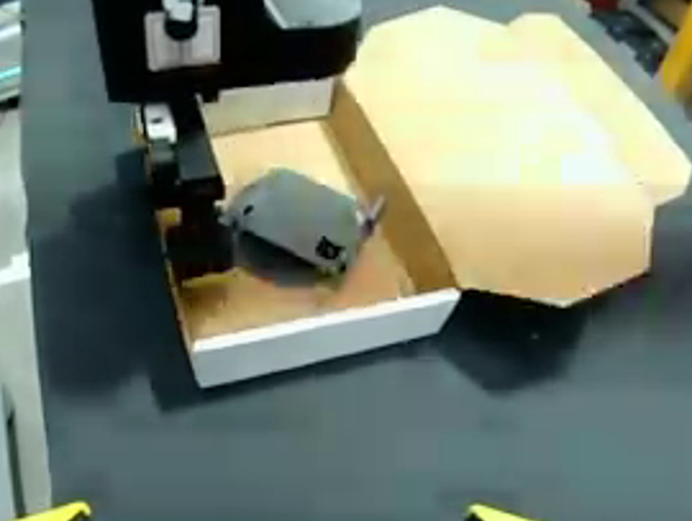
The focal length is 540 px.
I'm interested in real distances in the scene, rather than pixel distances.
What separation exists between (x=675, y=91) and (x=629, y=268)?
595mm

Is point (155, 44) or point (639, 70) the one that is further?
point (639, 70)

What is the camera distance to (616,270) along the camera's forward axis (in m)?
0.27

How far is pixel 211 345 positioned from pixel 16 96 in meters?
1.73

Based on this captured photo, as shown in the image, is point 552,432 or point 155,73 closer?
point 155,73

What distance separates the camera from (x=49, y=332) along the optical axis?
0.28m

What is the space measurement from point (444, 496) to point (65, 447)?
7.92 inches

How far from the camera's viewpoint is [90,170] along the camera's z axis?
356 millimetres

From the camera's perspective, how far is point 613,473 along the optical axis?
0.911 feet

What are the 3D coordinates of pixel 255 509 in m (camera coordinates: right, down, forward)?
(-0.042, 0.121, 0.240)

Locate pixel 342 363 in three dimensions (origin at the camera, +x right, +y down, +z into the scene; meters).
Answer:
(-0.002, 0.057, 0.295)

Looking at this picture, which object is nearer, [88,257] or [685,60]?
[88,257]

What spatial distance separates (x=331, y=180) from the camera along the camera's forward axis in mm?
373

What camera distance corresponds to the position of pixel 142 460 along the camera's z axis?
0.24 meters

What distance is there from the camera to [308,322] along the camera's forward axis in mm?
256

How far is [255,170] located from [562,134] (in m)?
0.21

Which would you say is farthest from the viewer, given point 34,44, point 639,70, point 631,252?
point 639,70

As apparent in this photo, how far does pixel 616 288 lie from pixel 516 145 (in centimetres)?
13.4

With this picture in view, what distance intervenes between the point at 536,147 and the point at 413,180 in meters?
0.08

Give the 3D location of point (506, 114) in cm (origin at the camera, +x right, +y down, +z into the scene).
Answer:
(10.8, -9.7, 33.8)

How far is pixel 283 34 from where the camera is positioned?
195 mm

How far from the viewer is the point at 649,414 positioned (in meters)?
0.30

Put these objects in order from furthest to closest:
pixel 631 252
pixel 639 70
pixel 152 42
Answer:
pixel 639 70
pixel 631 252
pixel 152 42
